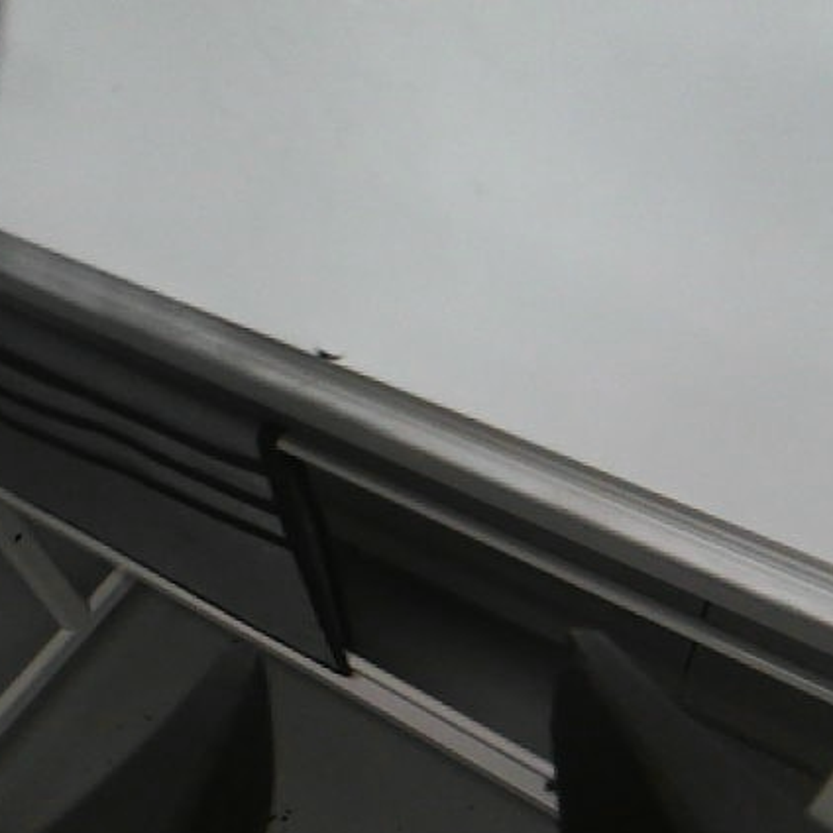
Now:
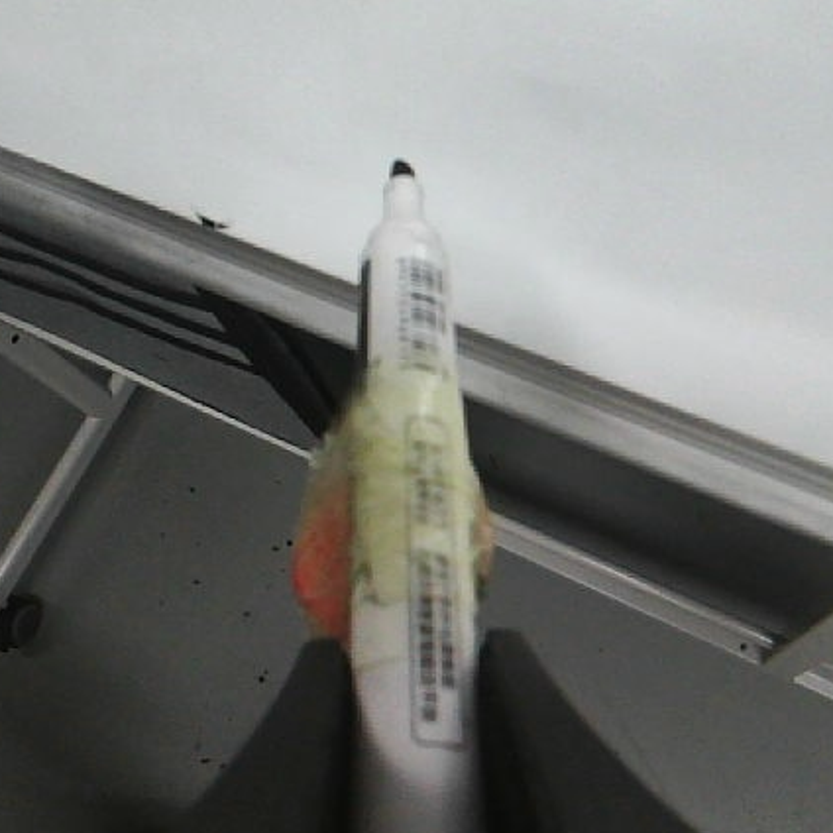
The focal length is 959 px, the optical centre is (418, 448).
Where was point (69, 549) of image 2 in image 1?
[9, 768]
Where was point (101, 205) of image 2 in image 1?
[232, 338]
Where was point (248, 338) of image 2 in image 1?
[291, 508]
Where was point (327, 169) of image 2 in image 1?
[437, 312]
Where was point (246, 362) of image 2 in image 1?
[281, 535]
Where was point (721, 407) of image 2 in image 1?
[744, 513]
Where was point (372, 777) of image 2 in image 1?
moved
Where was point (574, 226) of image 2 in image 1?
[635, 359]
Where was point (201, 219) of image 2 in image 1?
[317, 351]
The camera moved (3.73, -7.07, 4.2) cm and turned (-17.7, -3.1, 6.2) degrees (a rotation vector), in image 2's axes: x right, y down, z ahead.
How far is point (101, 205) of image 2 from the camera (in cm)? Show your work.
In image 1: (232, 338)
Lens distortion: small
Corrected for the turn = (232, 338) rotated by (17.7, 3.1, -6.2) degrees = (244, 40)
Shift in y = 40 - 205 = -165 px
Pixels from centre = 40 - 448 = -408 px
Depth = (focal length * move down - pixels from centre * move ahead) / shift = (959 * (-7.07) - (-408) * 4.2) / (-165) = (-6780.13 - (-1713.6)) / (-165) = -5066.53 / (-165) = 30.7 cm
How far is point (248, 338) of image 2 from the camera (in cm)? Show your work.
In image 1: (291, 508)
Lens distortion: small
Corrected for the turn = (291, 508) rotated by (17.7, 3.1, -6.2) degrees = (332, 219)
Shift in y = 219 - 338 = -119 px
Pixels from centre = 219 - 448 = -229 px
Depth = (focal length * move down - pixels from centre * move ahead) / shift = (959 * (-7.07) - (-229) * 4.2) / (-119) = (-6780.13 - (-961.8)) / (-119) = -5818.33 / (-119) = 48.9 cm
